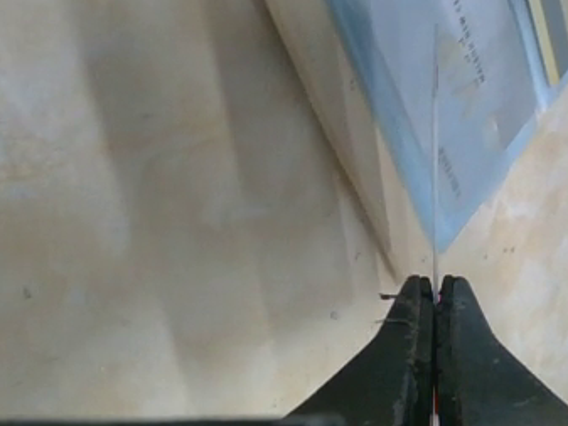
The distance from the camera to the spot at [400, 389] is 0.09 m.
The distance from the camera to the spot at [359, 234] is 0.20 m.
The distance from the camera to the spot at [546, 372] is 0.29 m.
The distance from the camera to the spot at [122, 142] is 0.15 m.
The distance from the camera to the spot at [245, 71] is 0.16 m.
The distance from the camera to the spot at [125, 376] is 0.16 m.
